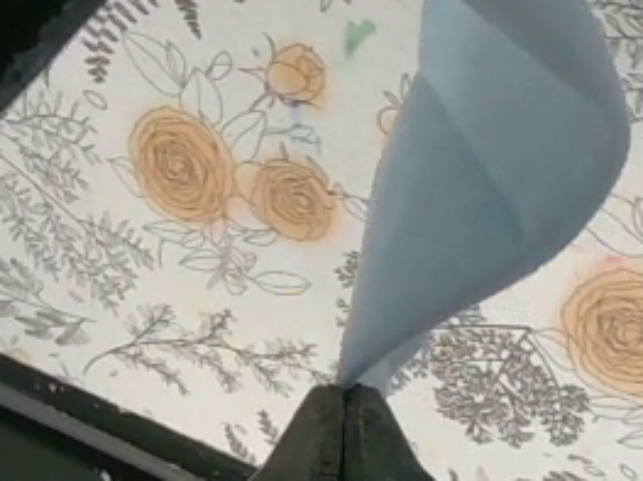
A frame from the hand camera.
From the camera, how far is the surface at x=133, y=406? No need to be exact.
around 373 mm
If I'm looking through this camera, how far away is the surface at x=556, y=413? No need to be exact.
around 276 mm
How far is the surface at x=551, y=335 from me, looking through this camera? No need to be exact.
around 266 mm
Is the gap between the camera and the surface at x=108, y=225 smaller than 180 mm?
no
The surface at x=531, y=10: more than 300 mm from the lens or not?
no
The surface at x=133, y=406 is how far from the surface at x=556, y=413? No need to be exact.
around 173 mm
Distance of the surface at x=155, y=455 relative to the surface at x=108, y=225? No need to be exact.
around 103 mm
